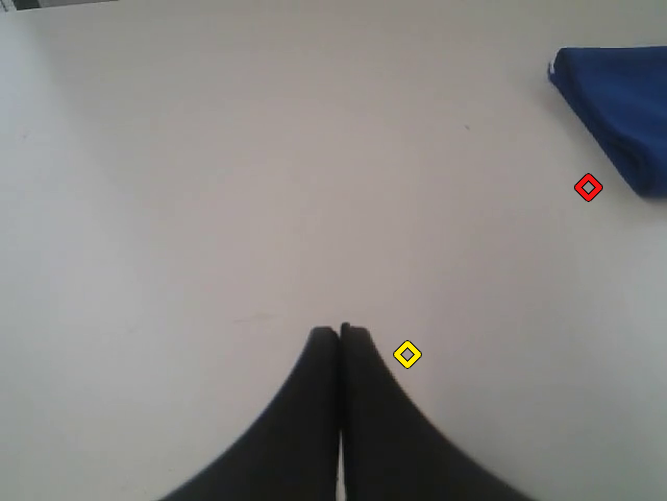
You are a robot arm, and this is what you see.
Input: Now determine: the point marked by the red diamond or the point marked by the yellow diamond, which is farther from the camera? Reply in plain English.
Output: I think the point marked by the red diamond.
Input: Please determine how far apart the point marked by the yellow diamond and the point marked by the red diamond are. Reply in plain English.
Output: Around 18.0 cm.
